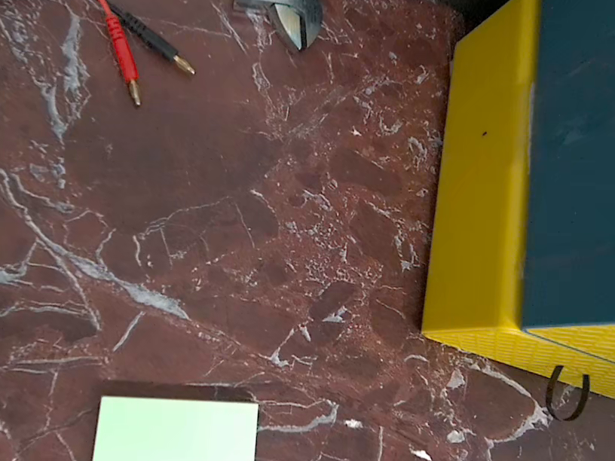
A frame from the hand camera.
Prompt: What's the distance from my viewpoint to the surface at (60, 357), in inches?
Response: 9.1 inches

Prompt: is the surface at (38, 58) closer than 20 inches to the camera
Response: yes

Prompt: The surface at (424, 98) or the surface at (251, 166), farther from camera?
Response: the surface at (424, 98)

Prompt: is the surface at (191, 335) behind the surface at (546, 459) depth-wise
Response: no

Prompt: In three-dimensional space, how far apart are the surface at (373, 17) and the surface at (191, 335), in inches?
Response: 9.4 inches

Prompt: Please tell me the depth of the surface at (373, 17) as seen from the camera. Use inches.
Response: 14.1 inches

